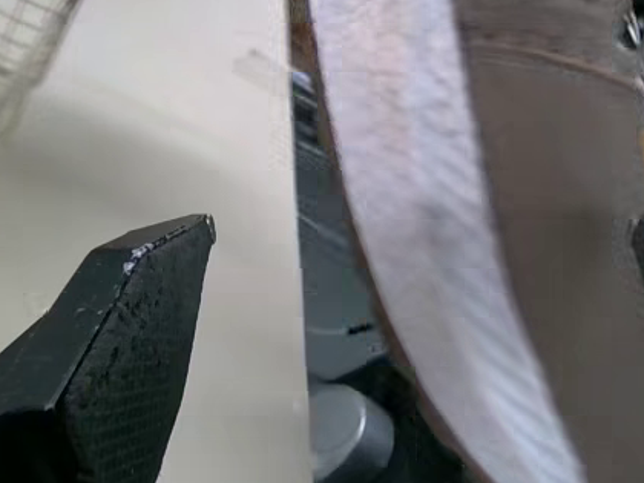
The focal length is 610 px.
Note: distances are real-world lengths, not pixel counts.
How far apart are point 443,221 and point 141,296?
0.04 m

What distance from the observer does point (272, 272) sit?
39.3 centimetres

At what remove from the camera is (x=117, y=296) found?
0.225 ft

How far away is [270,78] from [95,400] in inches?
20.28

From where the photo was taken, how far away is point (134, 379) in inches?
2.86

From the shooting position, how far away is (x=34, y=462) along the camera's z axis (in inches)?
2.42

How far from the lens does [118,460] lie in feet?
0.23

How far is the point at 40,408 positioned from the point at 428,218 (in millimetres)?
57

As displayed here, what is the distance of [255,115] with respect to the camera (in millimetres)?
495

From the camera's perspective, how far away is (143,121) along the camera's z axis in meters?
0.40

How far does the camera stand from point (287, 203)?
0.45 metres

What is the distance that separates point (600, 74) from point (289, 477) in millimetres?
260

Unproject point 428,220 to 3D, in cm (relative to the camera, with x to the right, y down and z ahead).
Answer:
(1.6, -0.3, 9.2)

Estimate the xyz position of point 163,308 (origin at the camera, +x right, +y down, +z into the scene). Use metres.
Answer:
(-0.020, 0.009, 0.081)

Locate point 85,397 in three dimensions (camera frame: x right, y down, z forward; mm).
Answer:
(-23, 15, 63)

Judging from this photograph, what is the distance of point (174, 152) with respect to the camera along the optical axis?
15.87 inches

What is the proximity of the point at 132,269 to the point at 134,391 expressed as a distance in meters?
0.01
